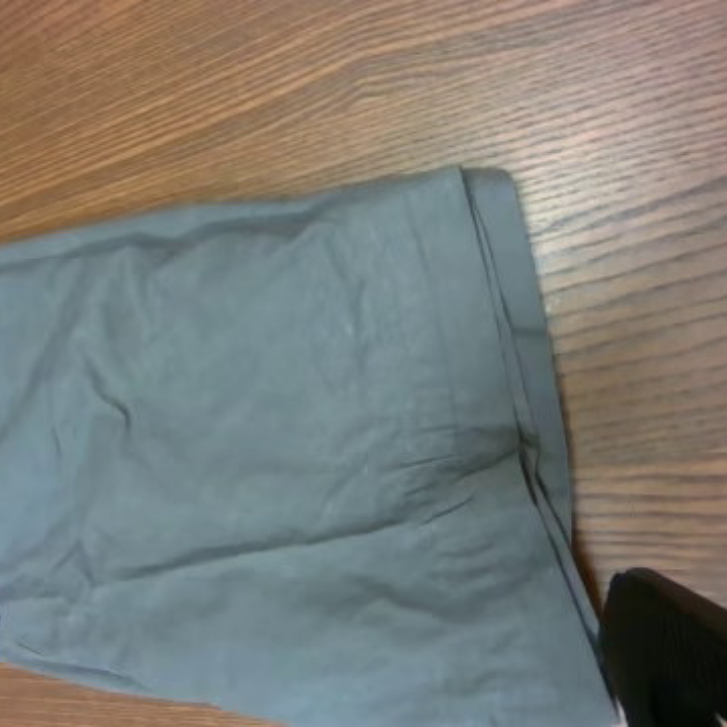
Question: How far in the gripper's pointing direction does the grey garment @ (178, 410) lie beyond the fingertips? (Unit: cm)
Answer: approximately 26.7cm

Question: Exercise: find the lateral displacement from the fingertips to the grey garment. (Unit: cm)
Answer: left by 7.1cm

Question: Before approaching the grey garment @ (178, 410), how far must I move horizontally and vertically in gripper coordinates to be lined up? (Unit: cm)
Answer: left by 7.1cm; down by 11.6cm

